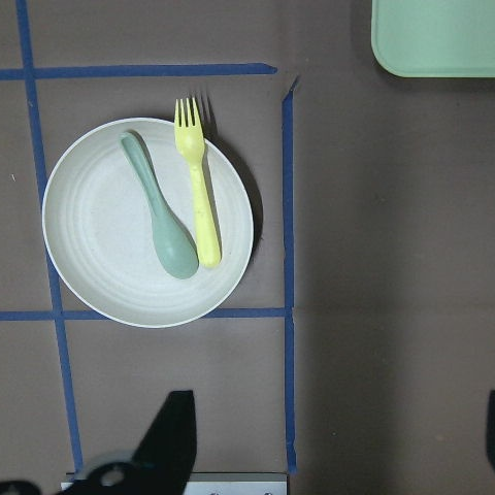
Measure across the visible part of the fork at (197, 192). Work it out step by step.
Actual span ≈ 16.5 cm
Edges: (182, 99), (210, 268)
Apparent span = √((210 - 182)² + (268 - 99)²) = 171 px
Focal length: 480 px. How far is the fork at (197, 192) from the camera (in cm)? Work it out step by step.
Distance from the camera = focal length × actual span / apparent span = 480 × 16.5 / 171 = 46.3 cm
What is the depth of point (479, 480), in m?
0.548
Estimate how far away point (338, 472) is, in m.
0.545
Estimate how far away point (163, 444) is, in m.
0.109
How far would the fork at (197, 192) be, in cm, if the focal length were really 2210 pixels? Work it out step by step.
Distance from the camera = focal length × actual span / apparent span = 2210 × 16.5 / 171 = 213.2 cm
